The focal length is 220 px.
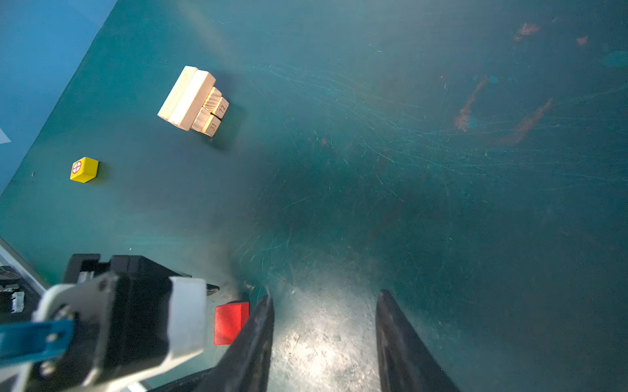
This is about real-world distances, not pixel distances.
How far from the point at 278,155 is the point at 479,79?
0.217 metres

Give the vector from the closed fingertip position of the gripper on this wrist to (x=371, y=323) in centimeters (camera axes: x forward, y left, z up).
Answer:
(8.7, -4.7, -6.1)

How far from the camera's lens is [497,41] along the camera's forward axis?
0.217 meters

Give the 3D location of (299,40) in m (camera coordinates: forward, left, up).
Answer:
(0.307, 0.023, 0.181)

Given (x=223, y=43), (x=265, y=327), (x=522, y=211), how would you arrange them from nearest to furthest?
(x=265, y=327), (x=522, y=211), (x=223, y=43)

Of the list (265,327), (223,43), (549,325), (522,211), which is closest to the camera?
(265,327)

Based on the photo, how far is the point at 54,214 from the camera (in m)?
0.376

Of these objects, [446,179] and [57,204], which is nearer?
[446,179]

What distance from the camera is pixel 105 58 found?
0.488 metres

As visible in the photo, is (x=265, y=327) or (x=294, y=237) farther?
(x=294, y=237)

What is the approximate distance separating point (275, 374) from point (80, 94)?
0.640 metres

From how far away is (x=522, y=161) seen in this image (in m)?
0.181

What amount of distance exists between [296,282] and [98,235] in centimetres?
32.2

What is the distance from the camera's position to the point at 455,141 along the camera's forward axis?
203 millimetres

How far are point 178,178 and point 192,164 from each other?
0.027 meters

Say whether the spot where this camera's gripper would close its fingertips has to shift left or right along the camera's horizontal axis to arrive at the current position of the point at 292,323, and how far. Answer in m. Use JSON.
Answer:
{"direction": "left", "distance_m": 0.020}

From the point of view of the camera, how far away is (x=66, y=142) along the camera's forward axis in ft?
1.418

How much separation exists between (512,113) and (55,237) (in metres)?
0.634

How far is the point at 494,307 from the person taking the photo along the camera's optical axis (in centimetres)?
16.0

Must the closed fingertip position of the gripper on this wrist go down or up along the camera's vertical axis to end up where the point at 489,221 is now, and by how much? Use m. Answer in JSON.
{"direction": "up", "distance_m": 0.019}

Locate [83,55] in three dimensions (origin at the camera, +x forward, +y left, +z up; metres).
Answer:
(0.523, 0.555, 0.277)

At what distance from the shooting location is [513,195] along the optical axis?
0.177 m

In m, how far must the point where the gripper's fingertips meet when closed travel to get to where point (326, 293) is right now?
0.116

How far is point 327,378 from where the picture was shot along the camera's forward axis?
18.1cm

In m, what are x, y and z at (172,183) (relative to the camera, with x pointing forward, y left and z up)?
(0.305, 0.198, -0.004)

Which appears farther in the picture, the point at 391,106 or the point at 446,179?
the point at 391,106

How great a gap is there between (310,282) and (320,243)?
34 millimetres
